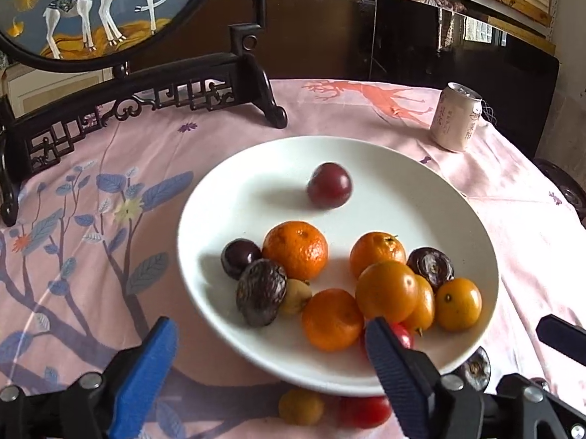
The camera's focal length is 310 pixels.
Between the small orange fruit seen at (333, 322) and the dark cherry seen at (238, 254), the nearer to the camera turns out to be the small orange fruit.
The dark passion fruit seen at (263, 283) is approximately 30 millimeters in width.
